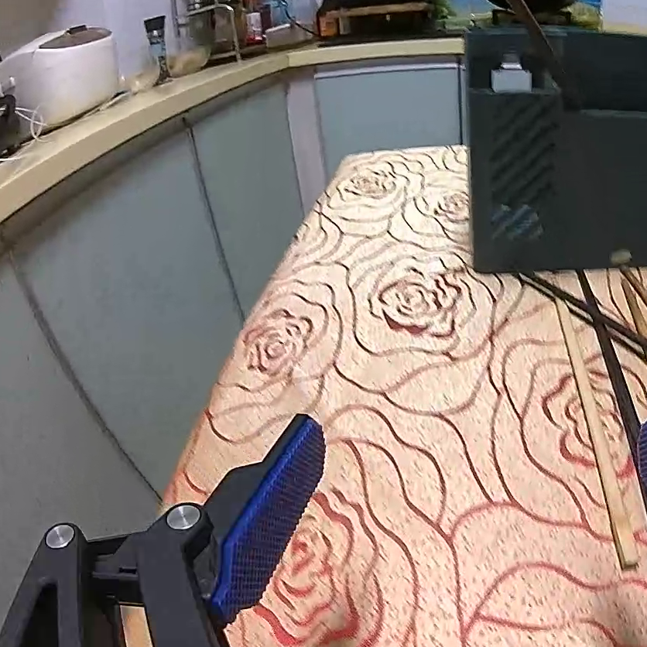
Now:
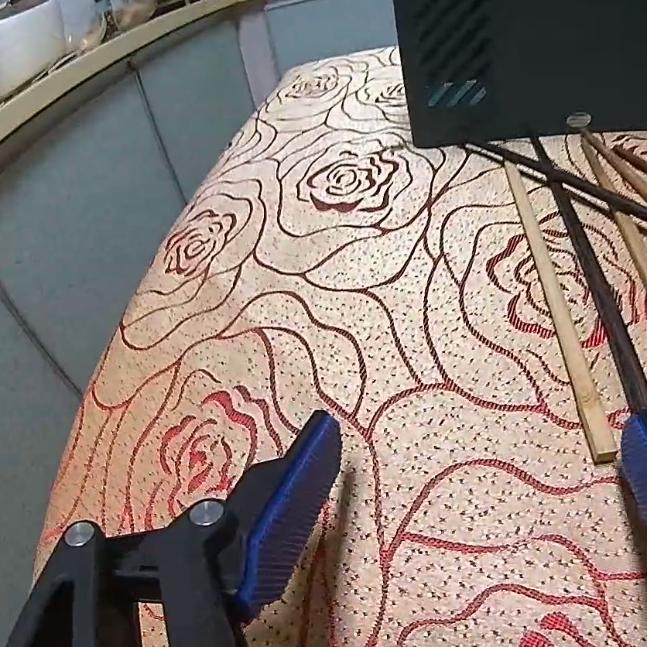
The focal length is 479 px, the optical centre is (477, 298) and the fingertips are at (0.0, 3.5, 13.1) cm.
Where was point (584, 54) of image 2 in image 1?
[631, 201]
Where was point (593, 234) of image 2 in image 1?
[629, 375]
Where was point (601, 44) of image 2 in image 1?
out of view
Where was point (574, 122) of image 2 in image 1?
[616, 259]
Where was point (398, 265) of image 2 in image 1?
[468, 395]
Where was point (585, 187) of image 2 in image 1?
[624, 330]
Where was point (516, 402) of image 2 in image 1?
[564, 519]
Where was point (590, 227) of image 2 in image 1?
[626, 369]
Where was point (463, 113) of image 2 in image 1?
[520, 244]
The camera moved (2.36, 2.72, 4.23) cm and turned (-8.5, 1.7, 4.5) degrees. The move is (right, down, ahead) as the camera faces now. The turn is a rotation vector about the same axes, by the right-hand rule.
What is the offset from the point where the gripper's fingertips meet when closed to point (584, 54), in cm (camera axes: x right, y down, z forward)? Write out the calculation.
Match in image 1: (631, 201)
Lens distortion: too large to triangulate
Depth by eye: about 25.1 cm
Right of the camera: about 6.3 cm
Down from the camera: about -14.4 cm
From the fingertips = (right, down, depth) - fingertips = (6.3, -14.4, 25.1) - (0.0, 3.5, 13.1) = (6.3, -17.9, 12.0) cm
Between the fingers? no
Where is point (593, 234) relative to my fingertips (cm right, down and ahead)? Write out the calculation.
Match in image 1: (629, 375)
Lens distortion: too large to triangulate
Depth by eye: about 20.8 cm
Right of the camera: about 5.2 cm
Down from the camera: about -2.9 cm
From the fingertips = (right, down, depth) - fingertips = (5.2, -2.9, 20.8) - (0.0, 3.5, 13.1) = (5.2, -6.4, 7.7) cm
Between the fingers? no
